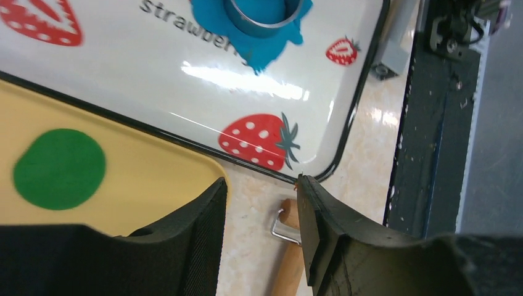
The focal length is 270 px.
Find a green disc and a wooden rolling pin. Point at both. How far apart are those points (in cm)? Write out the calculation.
Green disc: at (60, 167), depth ~ 21.1 cm
Wooden rolling pin: at (287, 259), depth ~ 26.8 cm
Difference in the image plane ~ 21.0 cm
Depth difference = 26.8 - 21.1 = 5.7 cm
Total distance = sqrt(difference in the image plane**2 + depth difference**2) = sqrt(21.0**2 + 5.7**2) = 21.8 cm
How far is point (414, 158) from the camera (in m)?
0.340
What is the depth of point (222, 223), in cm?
13.1
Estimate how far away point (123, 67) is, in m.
0.228
